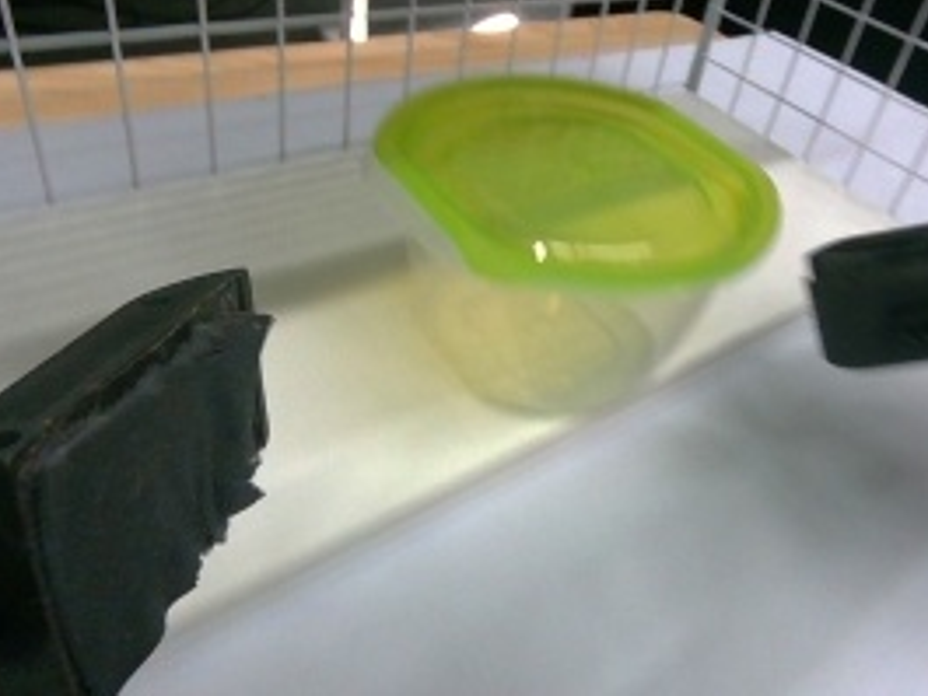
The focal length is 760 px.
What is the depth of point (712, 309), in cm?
26.9
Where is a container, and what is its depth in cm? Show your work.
Position in the image: (583, 211)
Endpoints: (420, 96), (678, 338)
Apparent size = √((678 - 420)² + (338 - 96)²) = 354 px
Actual size ≈ 9.9 cm
Distance = focal length · actual size / apparent size = 760 · 9.9 / 354 = 21.3 cm
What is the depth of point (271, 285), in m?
0.233
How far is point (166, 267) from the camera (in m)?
0.229
